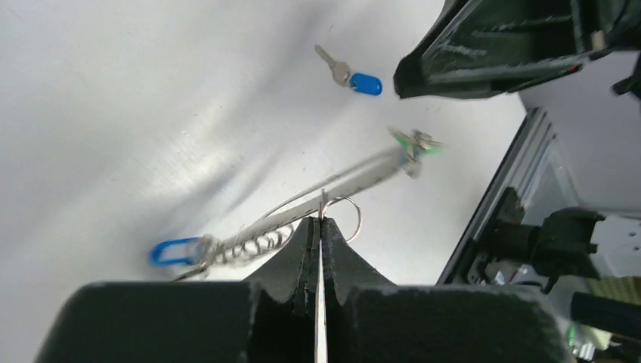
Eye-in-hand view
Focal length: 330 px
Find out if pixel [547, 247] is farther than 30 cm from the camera Yep
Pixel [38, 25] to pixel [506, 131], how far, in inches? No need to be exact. 24 in
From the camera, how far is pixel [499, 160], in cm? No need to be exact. 55 cm
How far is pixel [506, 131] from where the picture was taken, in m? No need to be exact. 0.57 m
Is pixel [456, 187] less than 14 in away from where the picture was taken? Nope
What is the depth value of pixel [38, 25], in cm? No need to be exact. 22 cm
